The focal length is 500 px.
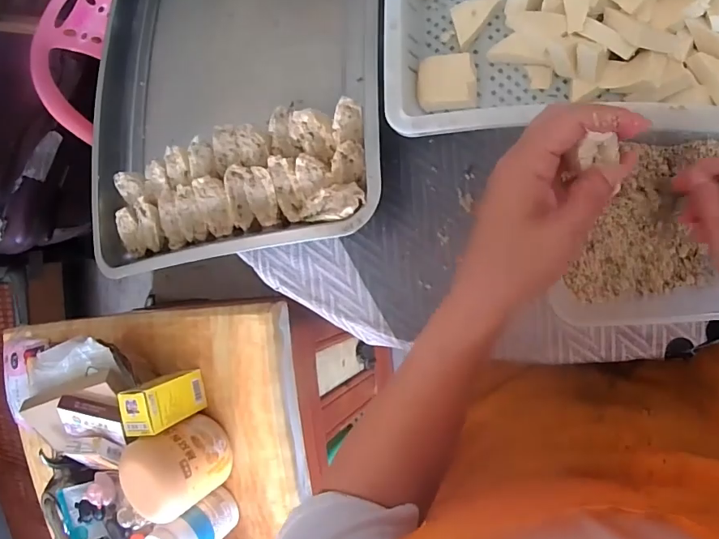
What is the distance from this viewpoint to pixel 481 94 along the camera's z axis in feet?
1.285

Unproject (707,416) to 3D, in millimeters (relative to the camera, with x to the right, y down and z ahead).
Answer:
(298, 122, 341)

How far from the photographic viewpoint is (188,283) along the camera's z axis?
1.302m

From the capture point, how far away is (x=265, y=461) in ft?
2.126

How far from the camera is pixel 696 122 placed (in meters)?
0.297

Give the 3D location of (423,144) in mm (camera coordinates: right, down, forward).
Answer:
(49, -107, 416)

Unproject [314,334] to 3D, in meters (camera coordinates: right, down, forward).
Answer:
(-0.070, 0.097, 0.764)

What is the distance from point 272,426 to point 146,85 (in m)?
0.459

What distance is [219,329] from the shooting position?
66.5 centimetres

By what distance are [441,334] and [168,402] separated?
446mm

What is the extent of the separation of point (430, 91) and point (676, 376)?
1.082 feet

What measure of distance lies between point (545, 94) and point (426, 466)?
303 millimetres

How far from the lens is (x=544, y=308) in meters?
0.390

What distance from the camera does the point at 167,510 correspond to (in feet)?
1.837

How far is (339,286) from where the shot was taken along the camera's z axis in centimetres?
44.8

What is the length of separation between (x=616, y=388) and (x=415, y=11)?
0.380 metres

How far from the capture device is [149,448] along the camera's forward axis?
554 mm
